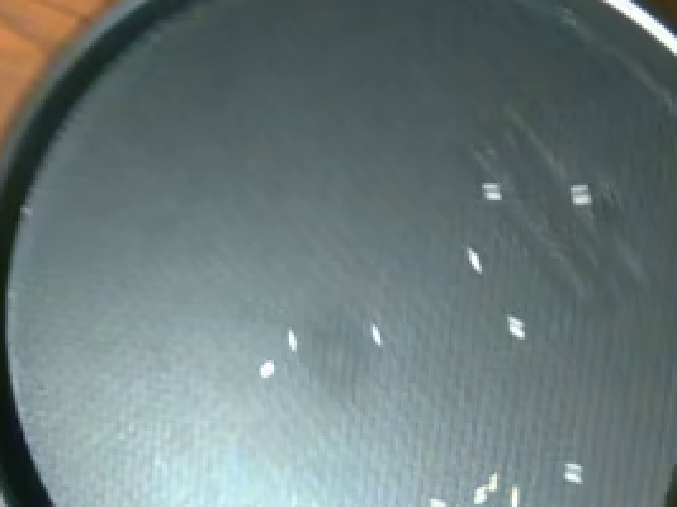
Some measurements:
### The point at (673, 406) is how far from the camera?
335 mm

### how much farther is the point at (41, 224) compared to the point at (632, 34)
66 mm

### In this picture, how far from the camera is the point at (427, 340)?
351 mm

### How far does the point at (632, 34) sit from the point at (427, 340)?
143 mm

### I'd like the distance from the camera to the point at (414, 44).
340 mm

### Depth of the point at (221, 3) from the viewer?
354 mm

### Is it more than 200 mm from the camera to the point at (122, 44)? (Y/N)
Y

